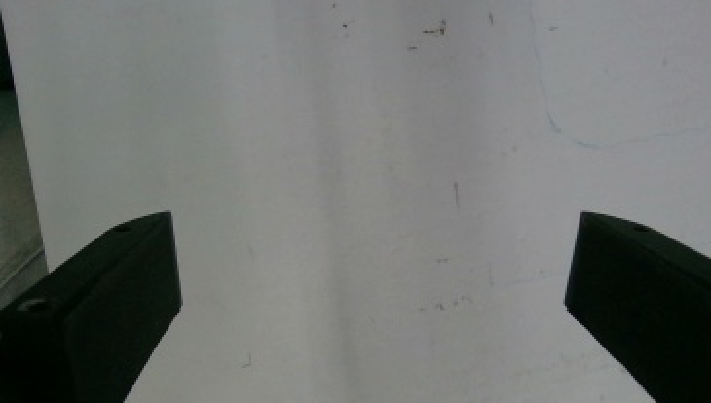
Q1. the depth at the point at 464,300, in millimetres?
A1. 256

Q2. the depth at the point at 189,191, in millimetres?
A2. 236

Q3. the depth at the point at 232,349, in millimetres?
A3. 240

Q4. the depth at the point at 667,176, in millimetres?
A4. 271

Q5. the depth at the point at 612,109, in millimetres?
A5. 266

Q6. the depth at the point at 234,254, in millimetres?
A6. 239

